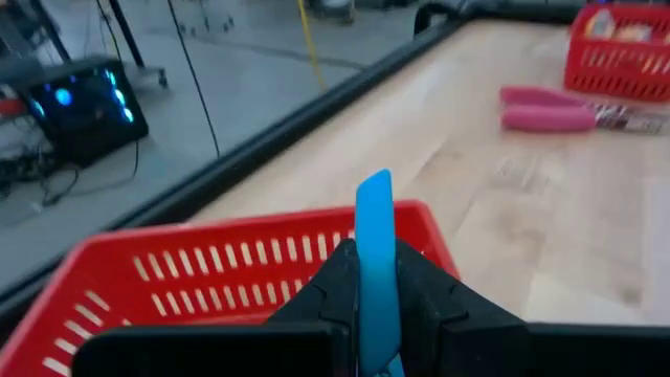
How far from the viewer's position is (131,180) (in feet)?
5.81

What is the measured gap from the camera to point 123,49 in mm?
3092

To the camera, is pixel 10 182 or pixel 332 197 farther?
pixel 10 182

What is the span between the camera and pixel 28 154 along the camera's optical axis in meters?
1.86

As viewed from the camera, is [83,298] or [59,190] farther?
[59,190]

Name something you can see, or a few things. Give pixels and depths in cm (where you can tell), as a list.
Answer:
- light-blue eraser block (376, 224): 9.7 cm
- red mesh basket (210, 276)

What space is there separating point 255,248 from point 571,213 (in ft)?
0.65

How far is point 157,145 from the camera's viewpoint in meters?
2.05

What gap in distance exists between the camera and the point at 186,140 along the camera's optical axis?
2.06m

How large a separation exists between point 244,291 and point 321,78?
8.724ft

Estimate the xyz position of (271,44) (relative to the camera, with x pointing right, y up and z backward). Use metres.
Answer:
(-0.680, 1.524, -3.472)

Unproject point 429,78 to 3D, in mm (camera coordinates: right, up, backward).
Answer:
(110, 137, -404)

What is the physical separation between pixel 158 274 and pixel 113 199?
1806mm

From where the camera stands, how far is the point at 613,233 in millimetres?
201

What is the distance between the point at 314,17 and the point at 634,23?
159.01 inches

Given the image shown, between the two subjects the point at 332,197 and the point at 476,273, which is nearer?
the point at 476,273

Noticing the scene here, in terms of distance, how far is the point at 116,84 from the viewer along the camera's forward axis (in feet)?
6.61

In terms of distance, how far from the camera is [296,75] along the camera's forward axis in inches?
110.36
